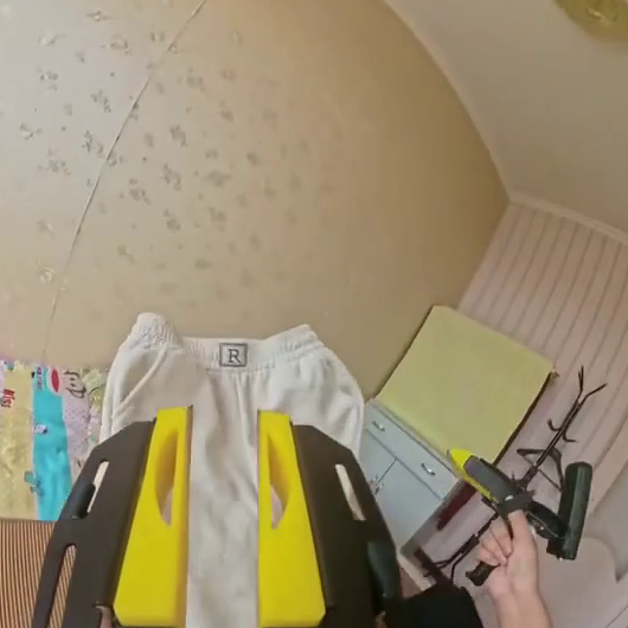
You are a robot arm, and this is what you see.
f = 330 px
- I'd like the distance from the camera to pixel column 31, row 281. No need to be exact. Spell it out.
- nine hundred five millimetres
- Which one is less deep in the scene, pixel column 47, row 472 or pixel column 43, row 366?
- pixel column 47, row 472
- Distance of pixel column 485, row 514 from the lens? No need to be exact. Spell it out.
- one thousand nine hundred twenty millimetres
